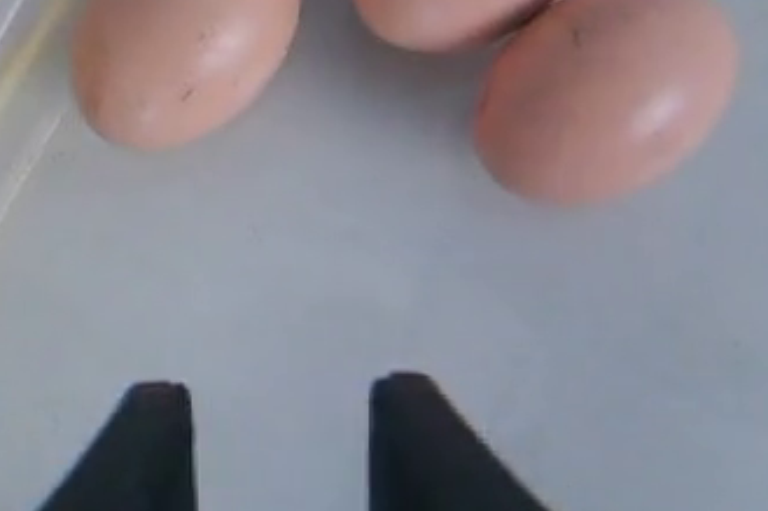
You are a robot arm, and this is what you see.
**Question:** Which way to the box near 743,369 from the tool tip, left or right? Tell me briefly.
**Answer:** I'm going with right.

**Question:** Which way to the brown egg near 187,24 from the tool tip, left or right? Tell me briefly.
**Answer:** I'm going with left.

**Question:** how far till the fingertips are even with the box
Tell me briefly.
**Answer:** 12.8 centimetres ahead.

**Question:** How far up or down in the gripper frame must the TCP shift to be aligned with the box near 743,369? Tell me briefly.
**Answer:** You'd move 6.7 centimetres down.

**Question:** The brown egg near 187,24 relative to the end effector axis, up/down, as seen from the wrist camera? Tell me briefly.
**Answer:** That's 1.4 centimetres up, gripper frame.

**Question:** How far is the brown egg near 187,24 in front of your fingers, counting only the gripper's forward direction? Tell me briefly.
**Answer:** The brown egg near 187,24 is 13.1 centimetres ahead.

